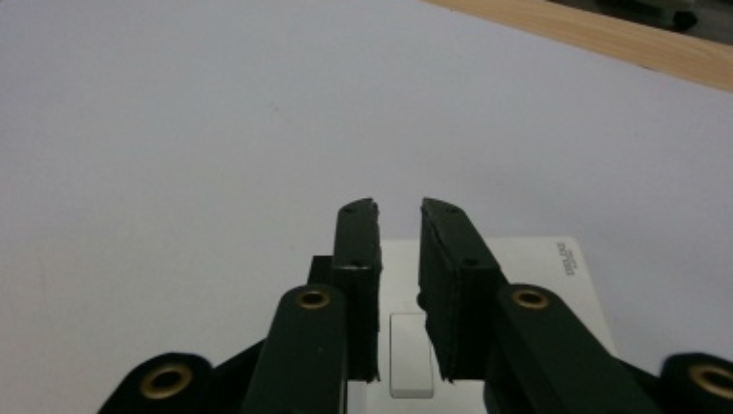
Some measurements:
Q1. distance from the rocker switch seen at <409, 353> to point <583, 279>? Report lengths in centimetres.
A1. about 7.2cm

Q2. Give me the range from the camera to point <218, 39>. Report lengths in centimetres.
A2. about 34.1cm

